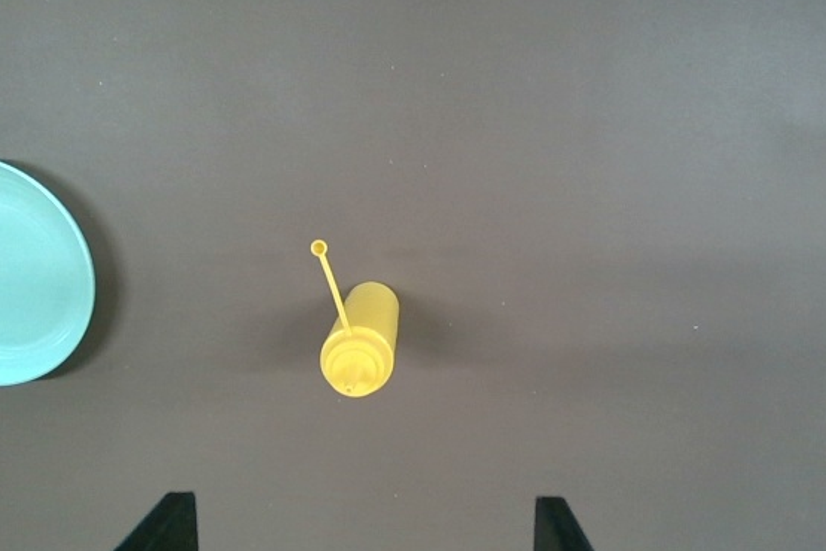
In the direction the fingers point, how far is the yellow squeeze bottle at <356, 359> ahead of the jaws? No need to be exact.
19 centimeters
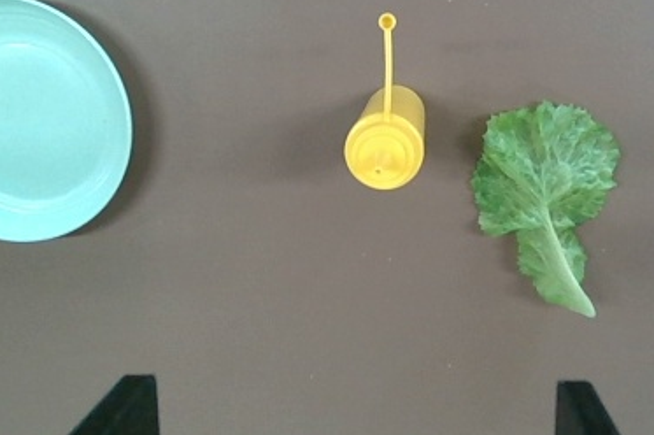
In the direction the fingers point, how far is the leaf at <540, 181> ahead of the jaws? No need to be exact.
37 centimeters
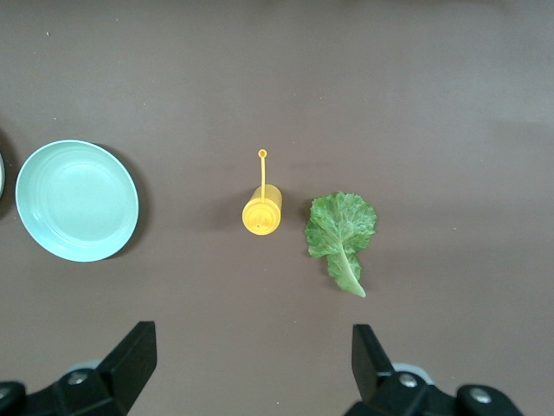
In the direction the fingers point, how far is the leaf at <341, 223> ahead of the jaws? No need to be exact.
38 centimeters
